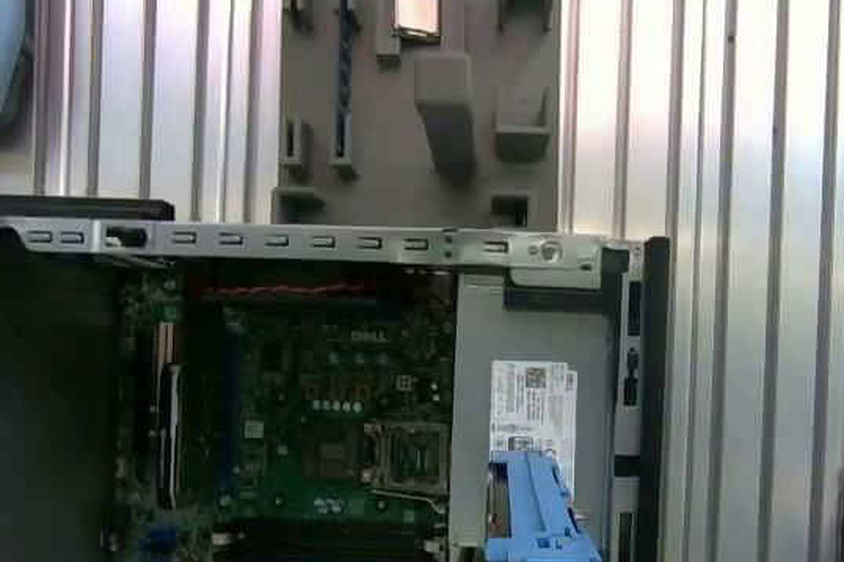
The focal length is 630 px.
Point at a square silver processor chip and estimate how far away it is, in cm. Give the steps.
Pixel: (419, 10)
Edges: (394, 14), (438, 14)
Size in the image = 438 - 394 = 44 px
Real size ~ 3.2 cm
Distance from the camera = focal length * real size / size in the image = 630 * 3.2 / 44 = 45.8 cm
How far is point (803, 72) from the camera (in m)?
0.47
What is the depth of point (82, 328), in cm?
40.4
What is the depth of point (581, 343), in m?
0.31
